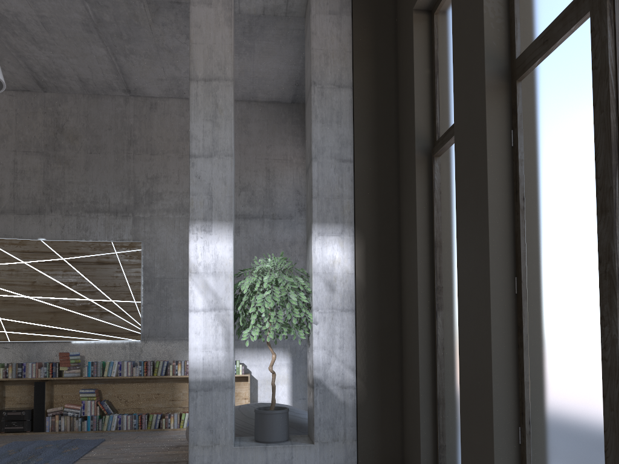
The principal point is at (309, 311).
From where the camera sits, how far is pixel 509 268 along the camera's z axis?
10.7 feet

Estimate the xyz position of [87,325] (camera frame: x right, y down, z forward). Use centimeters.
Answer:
(-332, 21, 795)

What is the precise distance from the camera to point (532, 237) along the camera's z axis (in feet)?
10.2

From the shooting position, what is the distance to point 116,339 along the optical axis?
8.02m

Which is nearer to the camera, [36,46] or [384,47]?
[384,47]

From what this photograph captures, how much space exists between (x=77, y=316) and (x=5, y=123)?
10.2 ft

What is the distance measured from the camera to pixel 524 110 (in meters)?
3.21

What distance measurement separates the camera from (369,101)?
514cm

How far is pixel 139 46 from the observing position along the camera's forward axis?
22.5 ft

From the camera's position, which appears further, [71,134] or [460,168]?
[71,134]

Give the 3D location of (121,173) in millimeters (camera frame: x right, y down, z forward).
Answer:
(-2903, -2131, 8172)

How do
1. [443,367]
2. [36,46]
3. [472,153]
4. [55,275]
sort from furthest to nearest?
1. [55,275]
2. [36,46]
3. [443,367]
4. [472,153]

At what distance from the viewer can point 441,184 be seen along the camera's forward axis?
4578 millimetres

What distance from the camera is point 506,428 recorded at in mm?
3197

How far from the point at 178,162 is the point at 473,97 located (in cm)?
581

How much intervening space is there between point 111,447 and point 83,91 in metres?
5.36

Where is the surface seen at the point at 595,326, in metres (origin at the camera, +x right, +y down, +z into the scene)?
(1.38, 0.07, 2.56)

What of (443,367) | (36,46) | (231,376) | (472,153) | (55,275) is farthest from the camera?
(55,275)

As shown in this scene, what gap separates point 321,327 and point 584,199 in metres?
2.76

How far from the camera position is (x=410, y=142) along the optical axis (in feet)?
15.7

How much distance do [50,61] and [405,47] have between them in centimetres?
505

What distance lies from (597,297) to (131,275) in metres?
6.92
